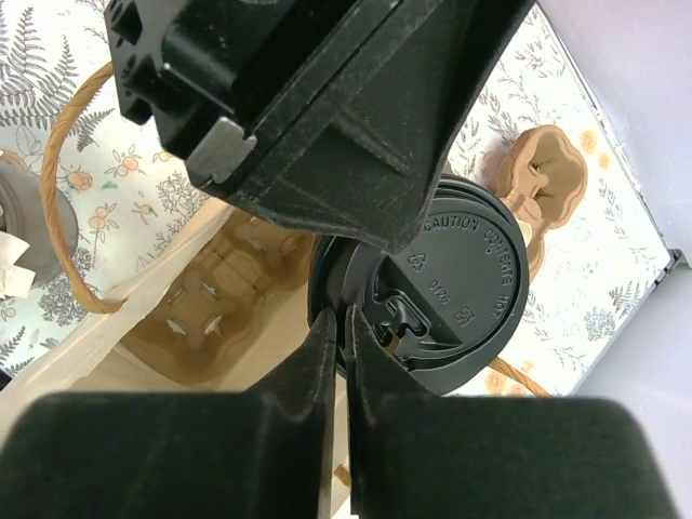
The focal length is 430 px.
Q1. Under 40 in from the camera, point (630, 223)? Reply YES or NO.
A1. YES

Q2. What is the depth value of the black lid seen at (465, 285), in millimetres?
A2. Roughly 169 mm

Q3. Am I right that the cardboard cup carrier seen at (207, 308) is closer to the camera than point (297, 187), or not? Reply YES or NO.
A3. NO

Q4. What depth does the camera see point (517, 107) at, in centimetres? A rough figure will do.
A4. Roughly 54 cm

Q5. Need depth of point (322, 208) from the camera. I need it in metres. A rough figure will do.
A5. Roughly 0.10 m

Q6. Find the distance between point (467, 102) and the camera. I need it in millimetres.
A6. Roughly 96 mm

